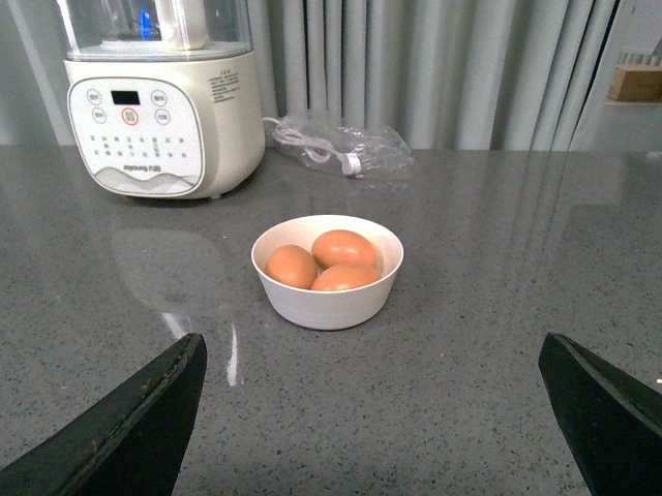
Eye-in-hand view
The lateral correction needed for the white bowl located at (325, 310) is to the left.
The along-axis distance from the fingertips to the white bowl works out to sixteen centimetres.
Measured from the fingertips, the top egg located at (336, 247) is twenty-five centimetres away.
